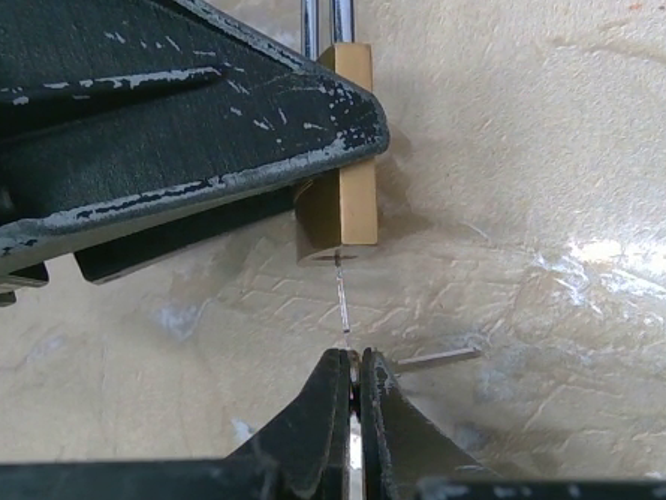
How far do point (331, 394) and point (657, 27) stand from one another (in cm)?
12.8

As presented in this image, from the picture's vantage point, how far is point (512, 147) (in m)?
0.166

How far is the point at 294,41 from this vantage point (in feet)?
0.676

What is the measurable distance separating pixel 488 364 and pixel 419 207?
5.0 centimetres

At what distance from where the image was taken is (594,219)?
15.2 cm

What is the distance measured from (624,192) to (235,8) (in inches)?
5.90

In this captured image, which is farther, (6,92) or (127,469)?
(6,92)

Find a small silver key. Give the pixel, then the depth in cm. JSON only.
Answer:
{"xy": [341, 300], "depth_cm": 18.3}

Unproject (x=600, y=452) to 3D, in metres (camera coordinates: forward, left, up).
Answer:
(0.142, -0.068, -0.051)

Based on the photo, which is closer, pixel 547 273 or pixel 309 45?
pixel 547 273

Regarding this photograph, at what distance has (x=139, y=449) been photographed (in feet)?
0.692

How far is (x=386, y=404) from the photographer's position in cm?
10.1

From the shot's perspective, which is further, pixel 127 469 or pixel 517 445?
pixel 517 445

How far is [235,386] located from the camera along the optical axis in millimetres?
196

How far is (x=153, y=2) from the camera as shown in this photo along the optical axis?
0.116m

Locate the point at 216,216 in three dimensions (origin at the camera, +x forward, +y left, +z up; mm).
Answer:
(179, 35, 10)

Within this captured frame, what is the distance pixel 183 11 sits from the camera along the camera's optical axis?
116mm

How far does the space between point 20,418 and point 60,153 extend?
0.180 meters
